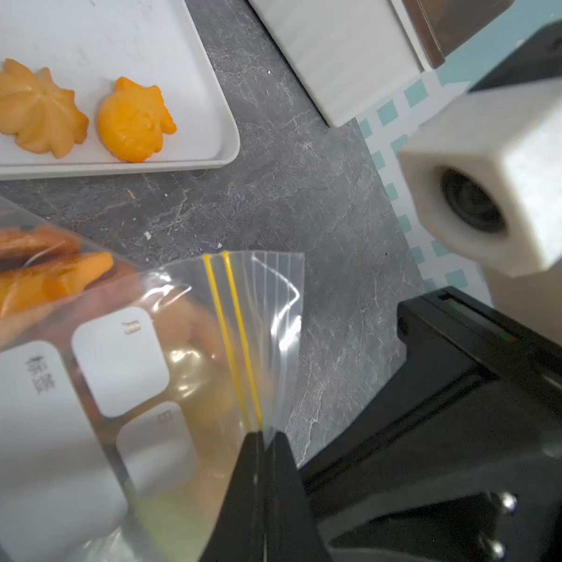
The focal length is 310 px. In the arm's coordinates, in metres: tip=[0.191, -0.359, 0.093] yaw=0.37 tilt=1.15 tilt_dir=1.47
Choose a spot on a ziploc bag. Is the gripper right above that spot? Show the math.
Ziploc bag: at (40, 434)
Spot straight below the gripper: (140, 450)
Offset right in the image: about -0.051 m
Offset up in the image: about 0.004 m
Image right, in the arm's axes = (cos(yaw), sin(yaw)) = (cos(0.37), sin(0.37)) = (0.932, 0.362)
Image up, in the arm's axes = (-sin(yaw), cos(yaw)) = (-0.362, 0.932)
Move = offset right * image right + offset up * image up = -0.051 * (0.932, 0.362) + 0.004 * (-0.362, 0.932) = (-0.049, -0.015) m
Goal = tip + move = (0.191, -0.359) + (-0.049, -0.015) = (0.142, -0.374) m
Length of the move = sqrt((-0.049)^2 + (-0.015)^2) = 0.051 m
Lined up (within 0.02 m)? 0.051 >= 0.02, so no
